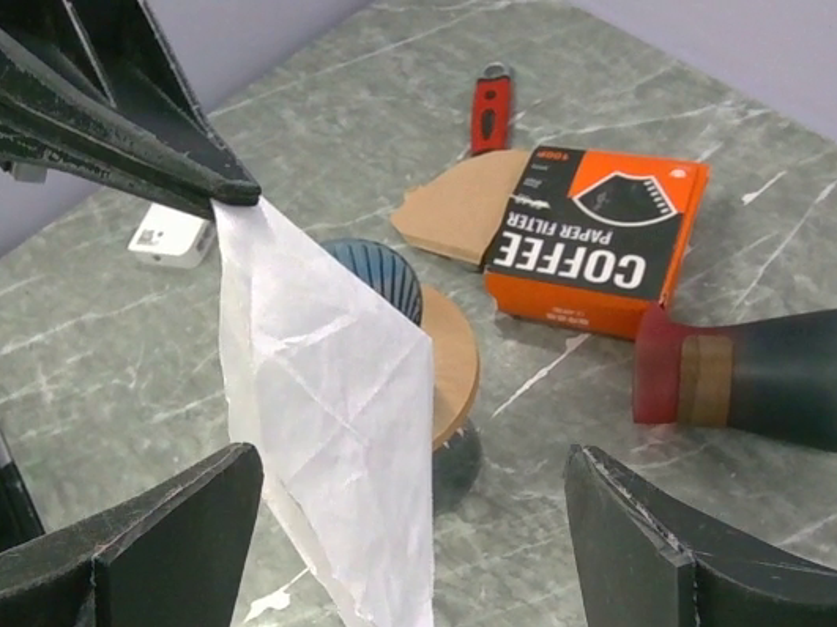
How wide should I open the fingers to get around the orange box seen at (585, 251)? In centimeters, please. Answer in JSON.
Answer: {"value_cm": 13.5}
